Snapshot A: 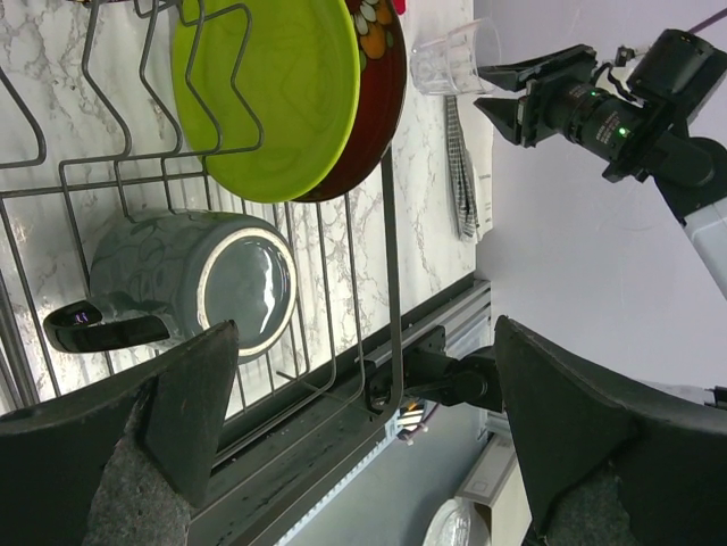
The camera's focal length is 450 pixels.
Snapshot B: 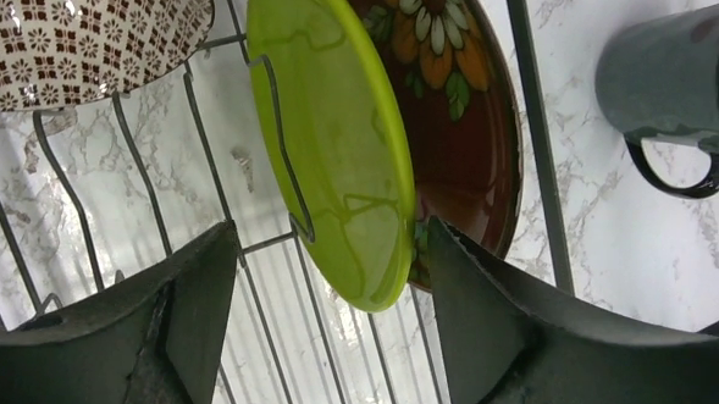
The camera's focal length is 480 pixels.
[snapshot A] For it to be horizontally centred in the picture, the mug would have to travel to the right.
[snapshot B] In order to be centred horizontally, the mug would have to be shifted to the left.
